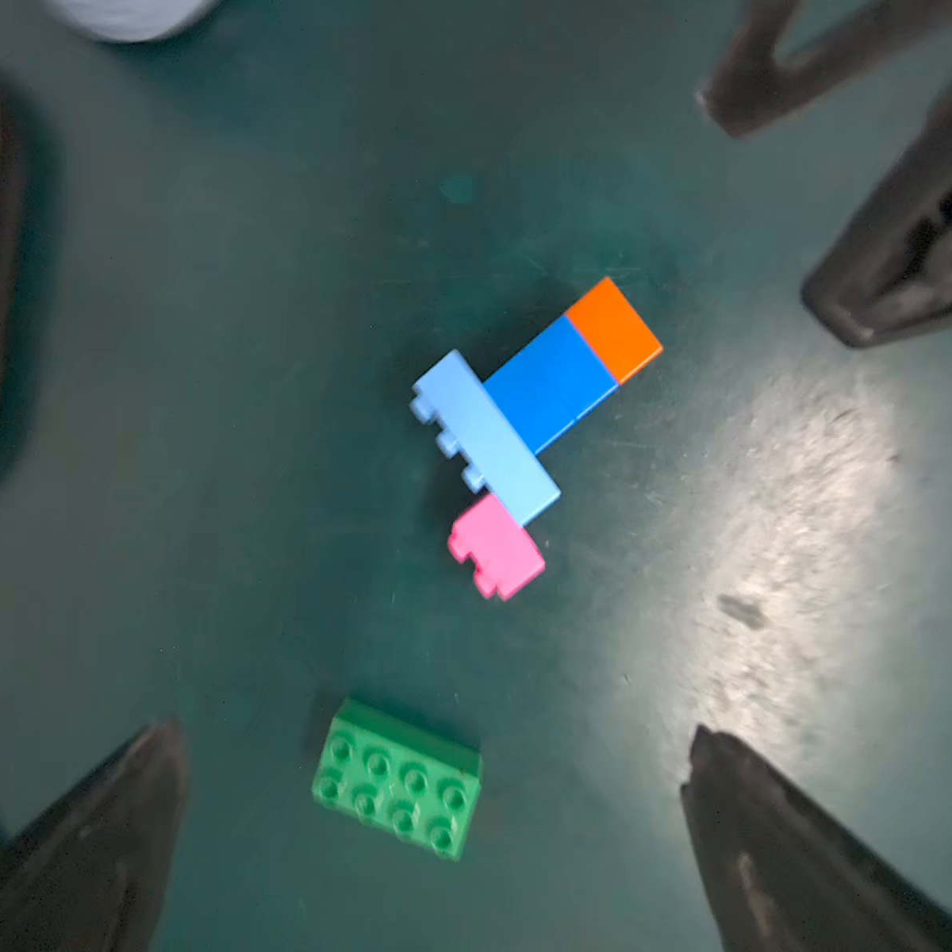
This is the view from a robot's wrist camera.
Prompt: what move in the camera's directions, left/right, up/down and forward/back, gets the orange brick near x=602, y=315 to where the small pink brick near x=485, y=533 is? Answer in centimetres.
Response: left 3.8 cm, down 7.0 cm and forward 1.2 cm

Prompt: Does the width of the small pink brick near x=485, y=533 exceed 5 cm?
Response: no

